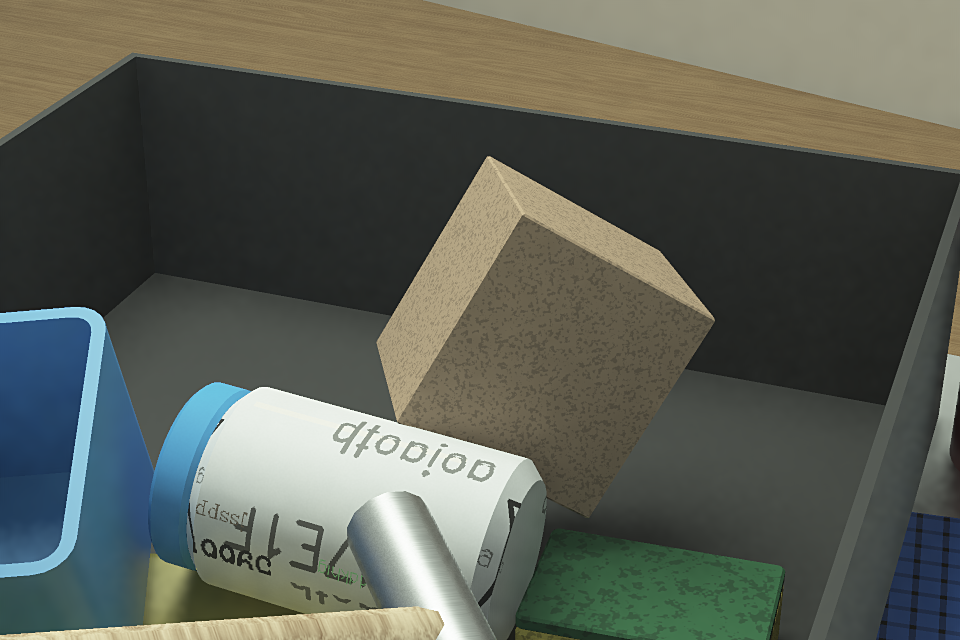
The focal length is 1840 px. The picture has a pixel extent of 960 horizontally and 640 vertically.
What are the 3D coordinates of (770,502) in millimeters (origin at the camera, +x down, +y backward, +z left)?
(76, -760, -120)

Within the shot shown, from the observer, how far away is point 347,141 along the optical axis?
865 millimetres

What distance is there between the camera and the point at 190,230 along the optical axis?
0.920m

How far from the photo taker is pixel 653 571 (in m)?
0.665

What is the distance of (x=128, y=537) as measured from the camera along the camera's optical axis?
0.640m

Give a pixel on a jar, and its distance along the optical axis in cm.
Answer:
(301, 487), 61.9 cm

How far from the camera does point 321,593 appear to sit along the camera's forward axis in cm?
62.2

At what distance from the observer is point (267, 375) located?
2.788ft

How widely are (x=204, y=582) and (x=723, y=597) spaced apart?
0.190m

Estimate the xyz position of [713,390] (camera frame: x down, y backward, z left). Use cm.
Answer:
(3.2, -84.0, -10.7)

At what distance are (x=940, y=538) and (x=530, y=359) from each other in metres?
0.209

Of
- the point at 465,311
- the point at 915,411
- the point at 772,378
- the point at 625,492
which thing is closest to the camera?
the point at 465,311

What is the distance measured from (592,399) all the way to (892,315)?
211 mm

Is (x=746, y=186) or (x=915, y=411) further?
(x=746, y=186)

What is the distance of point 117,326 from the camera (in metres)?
0.890

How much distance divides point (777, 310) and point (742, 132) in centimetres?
234.9

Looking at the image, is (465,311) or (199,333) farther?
(199,333)

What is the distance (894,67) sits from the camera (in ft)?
10.424
